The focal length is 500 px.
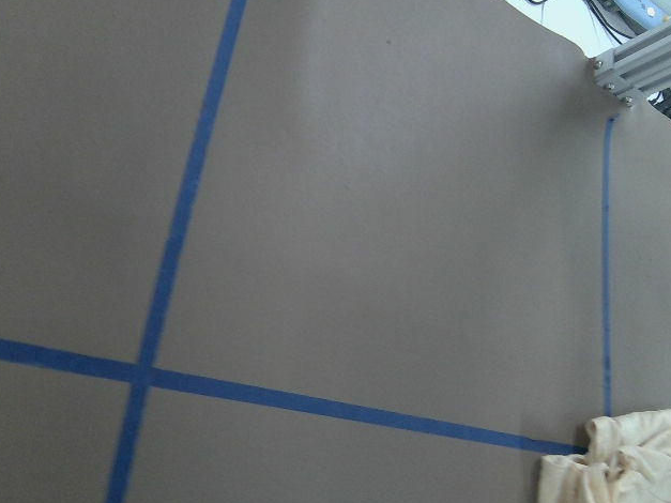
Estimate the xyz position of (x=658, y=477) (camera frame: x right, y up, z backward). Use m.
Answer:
(0.290, -0.203, -0.443)

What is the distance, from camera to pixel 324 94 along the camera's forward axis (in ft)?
1.181

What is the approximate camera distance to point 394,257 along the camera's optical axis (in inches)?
14.38

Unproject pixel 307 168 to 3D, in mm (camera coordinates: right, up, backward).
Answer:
(-19, 57, -343)

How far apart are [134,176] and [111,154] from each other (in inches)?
0.65

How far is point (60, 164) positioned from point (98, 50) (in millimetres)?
73

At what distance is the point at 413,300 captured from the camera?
0.367m

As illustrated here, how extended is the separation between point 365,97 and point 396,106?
1.13 inches

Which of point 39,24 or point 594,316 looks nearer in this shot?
point 39,24

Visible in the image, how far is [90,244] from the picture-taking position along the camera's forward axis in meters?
0.269

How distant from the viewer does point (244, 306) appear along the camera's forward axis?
0.304 meters

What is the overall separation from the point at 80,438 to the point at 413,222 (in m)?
0.257

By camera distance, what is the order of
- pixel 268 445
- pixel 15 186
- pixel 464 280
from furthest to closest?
pixel 464 280
pixel 268 445
pixel 15 186

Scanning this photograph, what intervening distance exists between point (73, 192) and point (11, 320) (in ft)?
0.239

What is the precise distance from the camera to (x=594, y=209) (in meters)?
0.496

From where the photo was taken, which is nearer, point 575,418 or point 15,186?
point 15,186

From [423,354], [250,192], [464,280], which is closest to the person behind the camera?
[250,192]

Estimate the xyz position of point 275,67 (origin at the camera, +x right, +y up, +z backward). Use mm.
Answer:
(-41, 127, -344)

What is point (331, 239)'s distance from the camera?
1.123ft

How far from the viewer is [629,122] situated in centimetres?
55.3

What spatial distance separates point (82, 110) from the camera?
0.913 feet

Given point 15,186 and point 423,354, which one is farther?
point 423,354

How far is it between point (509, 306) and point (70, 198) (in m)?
0.331
